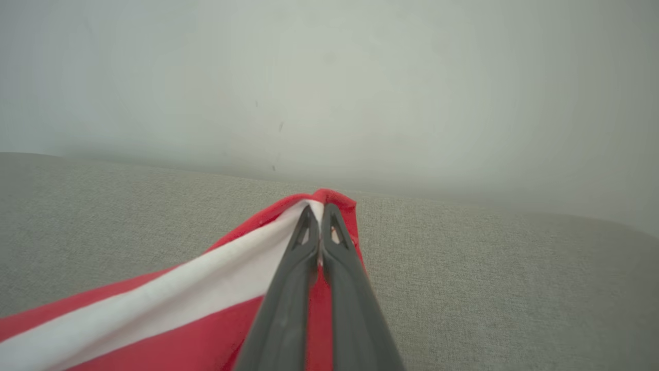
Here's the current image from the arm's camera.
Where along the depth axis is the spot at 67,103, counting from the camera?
Roughly 17.1 inches.
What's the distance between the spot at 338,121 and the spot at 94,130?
Just about 18.7 inches.
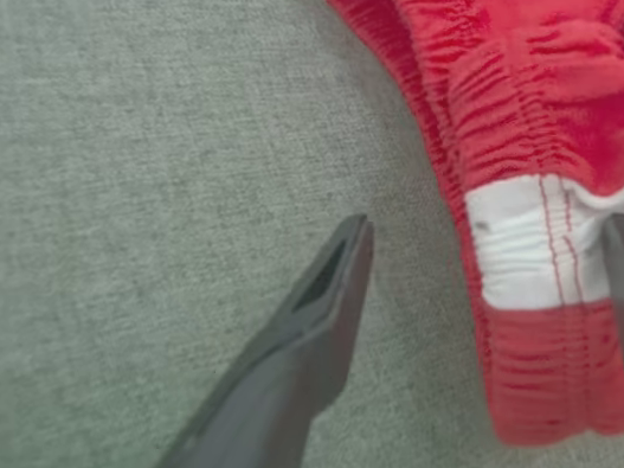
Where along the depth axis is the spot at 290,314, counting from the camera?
Roughly 3.5 inches.
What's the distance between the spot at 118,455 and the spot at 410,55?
Just about 4.3 inches.
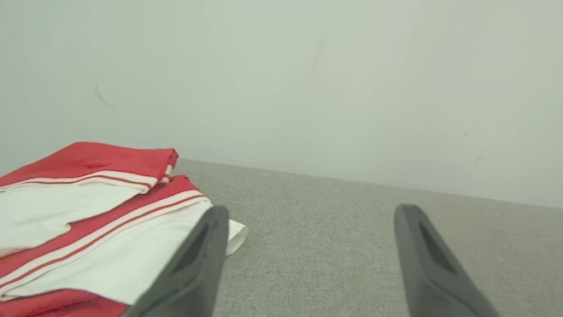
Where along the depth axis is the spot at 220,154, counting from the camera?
Roughly 26.3 inches.
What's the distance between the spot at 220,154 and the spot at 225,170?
Just about 7.4 inches.
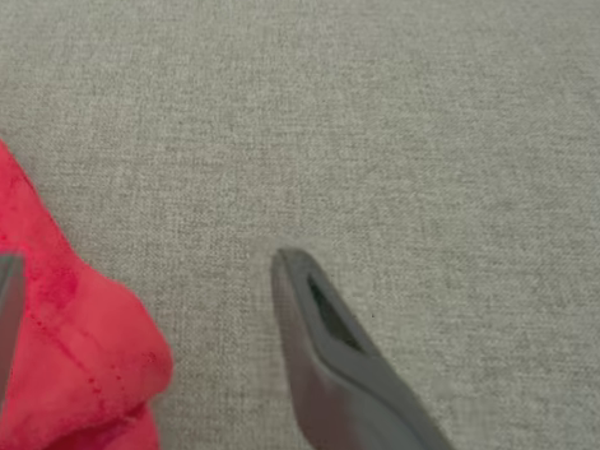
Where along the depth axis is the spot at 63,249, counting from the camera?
Roughly 5.9 inches.
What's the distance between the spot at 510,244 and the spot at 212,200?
Just about 3.1 inches.
